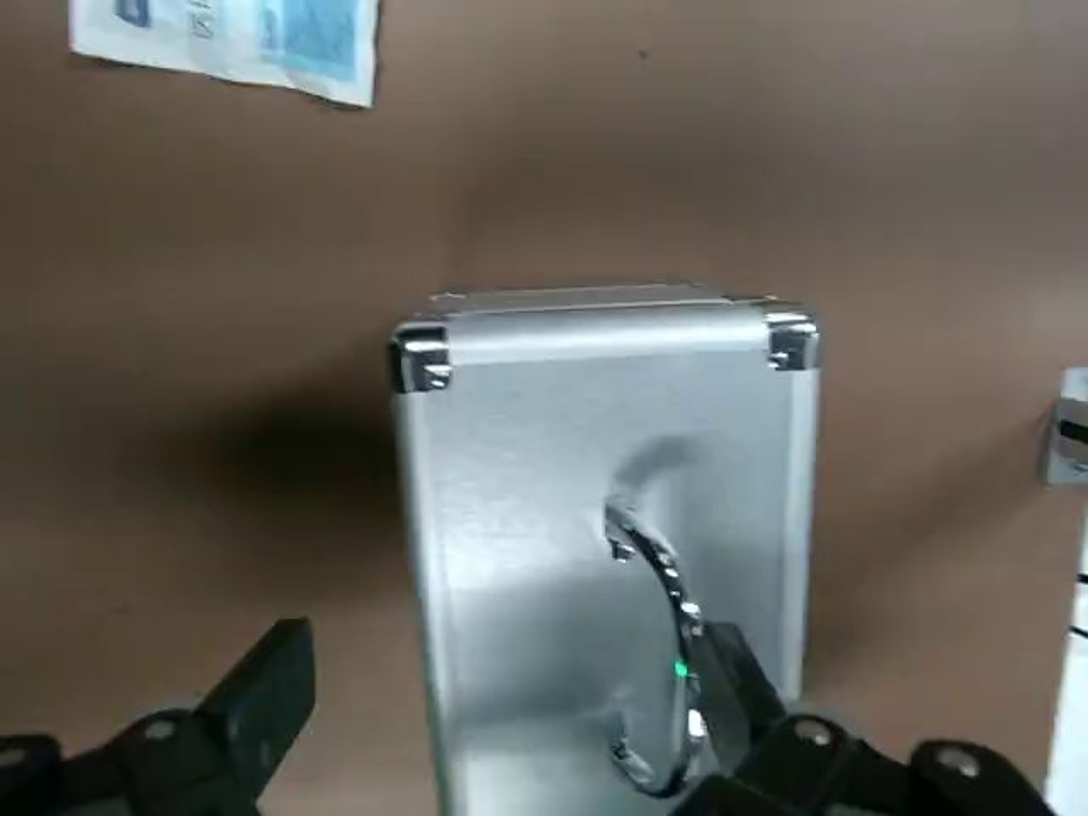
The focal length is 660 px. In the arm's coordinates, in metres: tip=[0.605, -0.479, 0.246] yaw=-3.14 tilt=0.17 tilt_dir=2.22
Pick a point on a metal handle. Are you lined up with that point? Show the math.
Metal handle: at (629, 539)
Spot straight below the gripper: (502, 494)
Gap right in the image ≈ 0.046 m
Gap up in the image ≈ -0.016 m
Image right, in the arm's axes = (cos(yaw), sin(yaw)) = (cos(-3.14), sin(-3.14)) = (-1.000, -0.002)
Image up, in the arm's axes = (-sin(yaw), cos(yaw)) = (0.002, -1.000)
Move = gap right * image right + gap up * image up = 0.046 * (-1.000, -0.002) + (-0.016) * (0.002, -1.000) = (-0.046, 0.016) m
New position = tip + move = (0.605, -0.479) + (-0.046, 0.016) = (0.559, -0.463) m
Distance to move = sqrt((-0.046)^2 + 0.016^2) = 0.049 m
Lined up (within 0.02 m)? 0.049 >= 0.02, so no
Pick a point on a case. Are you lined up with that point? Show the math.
Case: at (663, 398)
Spot straight below the gripper: (502, 494)
Gap right in the image ≈ 0.059 m
Gap up in the image ≈ 0.034 m
Image right, in the arm's axes = (cos(yaw), sin(yaw)) = (cos(-3.14), sin(-3.14)) = (-1.000, -0.002)
Image up, in the arm's axes = (-sin(yaw), cos(yaw)) = (0.002, -1.000)
Move = gap right * image right + gap up * image up = 0.059 * (-1.000, -0.002) + 0.034 * (0.002, -1.000) = (-0.059, -0.034) m
New position = tip + move = (0.605, -0.479) + (-0.059, -0.034) = (0.546, -0.513) m
Distance to move = sqrt((-0.059)^2 + (-0.034)^2) = 0.068 m
Lined up (within 0.02 m)? 0.068 >= 0.02, so no
